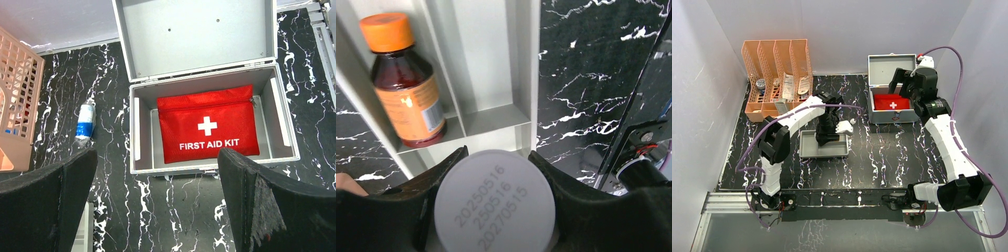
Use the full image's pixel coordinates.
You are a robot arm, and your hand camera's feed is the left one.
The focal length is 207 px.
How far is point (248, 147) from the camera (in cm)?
38.9
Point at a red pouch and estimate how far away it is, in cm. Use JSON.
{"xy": [207, 126], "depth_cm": 39.8}
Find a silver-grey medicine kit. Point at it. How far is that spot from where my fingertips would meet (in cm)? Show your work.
Where the fingertips would meet: at (157, 151), depth ~ 14.9 cm
Silver-grey medicine kit: at (202, 42), depth ~ 37.1 cm
Ahead = object depth - fingertip depth = 37.1 - 14.9 = 22.2 cm
Right of the fingertips ~ 6.9 cm
Down from the fingertips ~ -17.1 cm
Distance = sqrt(ahead**2 + right**2 + down**2) = sqrt(22.2**2 + 6.9**2 + (-17.1)**2) = 28.9 cm
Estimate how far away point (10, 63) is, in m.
0.489
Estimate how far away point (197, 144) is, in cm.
40.3
